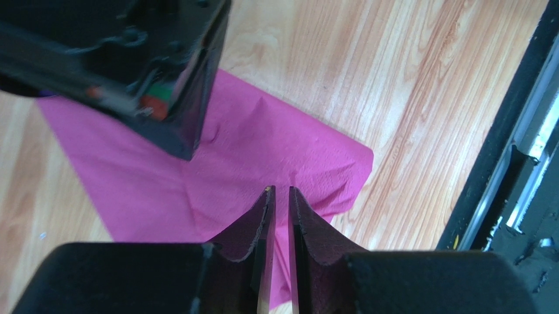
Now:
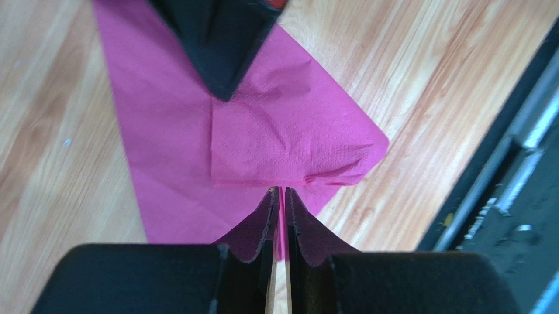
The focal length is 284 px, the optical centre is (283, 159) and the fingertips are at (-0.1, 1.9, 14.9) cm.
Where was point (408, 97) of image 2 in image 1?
[384, 130]
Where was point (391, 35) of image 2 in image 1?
[355, 70]
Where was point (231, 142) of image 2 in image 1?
[210, 195]
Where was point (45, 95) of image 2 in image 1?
[13, 195]
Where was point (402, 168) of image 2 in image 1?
[391, 202]
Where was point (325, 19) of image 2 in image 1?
[279, 69]
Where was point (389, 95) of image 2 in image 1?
[363, 132]
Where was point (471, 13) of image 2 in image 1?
[440, 30]
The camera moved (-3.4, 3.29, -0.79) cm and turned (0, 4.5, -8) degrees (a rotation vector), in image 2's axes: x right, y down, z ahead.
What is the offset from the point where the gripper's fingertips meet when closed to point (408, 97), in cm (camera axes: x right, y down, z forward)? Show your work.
Same point in image 1: (384, 130)
Lens distortion: small
Corrected for the turn = (384, 130) rotated by (0, -4.5, 8) degrees = (363, 143)
Shift in y = 143 − 97 = 46 px
Pixels from centre = 143 − 159 = -16 px
Depth = (focal length × move down − pixels from centre × move ahead) / shift = (284 × 3.29 − (-16) × (-0.79)) / 46 = (934.36 − 12.64) / 46 = 921.72 / 46 = 20.0 cm
Right of the camera = (x − centre x) × depth / focal length = (408 − 283) × 20.0 / 284 = 8.8 cm
Down from the camera = (y − centre y) × depth / focal length = (97 − 159) × 20.0 / 284 = -4.4 cm
Offset = (right, down, depth) − fingertips = (8.8, -4.4, 20.0) − (-0.1, 1.9, 14.9) = (8.9, -6.3, 5.1) cm
Between the fingers? no
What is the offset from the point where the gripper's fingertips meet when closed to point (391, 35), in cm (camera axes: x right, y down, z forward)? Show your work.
Same point in image 1: (355, 70)
Lens distortion: small
Corrected for the turn = (355, 70) rotated by (0, -4.5, 8) degrees = (343, 81)
Shift in x = 343 − 391 = -48 px
Pixels from centre = 343 − 283 = 60 px
Depth = (focal length × move right − pixels from centre × move ahead) / shift = (284 × (-3.4) − 60 × (-0.79)) / (-48) = (-965.6 − (-47.4)) / (-48) = -918.2 / (-48) = 19.1 cm
Right of the camera = (x − centre x) × depth / focal length = (391 − 283) × 19.1 / 284 = 7.3 cm
Down from the camera = (y − centre y) × depth / focal length = (35 − 159) × 19.1 / 284 = -8.3 cm
Offset = (right, down, depth) − fingertips = (7.3, -8.3, 19.1) − (-0.1, 1.9, 14.9) = (7.4, -10.2, 4.2) cm
Between the fingers? no
